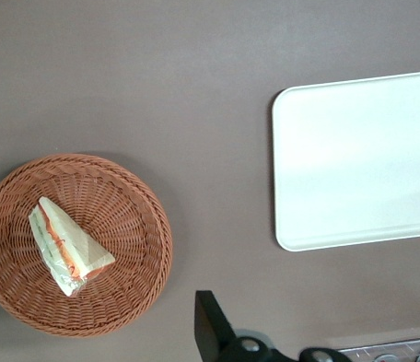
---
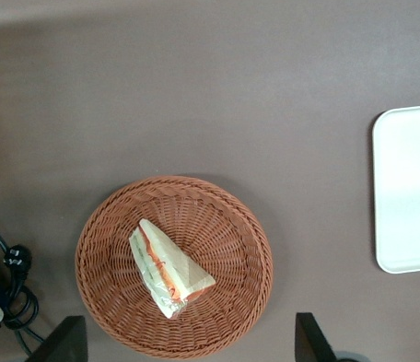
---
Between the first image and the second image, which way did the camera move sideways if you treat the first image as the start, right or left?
left
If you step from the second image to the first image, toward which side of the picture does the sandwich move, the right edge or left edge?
left edge
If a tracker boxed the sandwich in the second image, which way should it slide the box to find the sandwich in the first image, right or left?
left
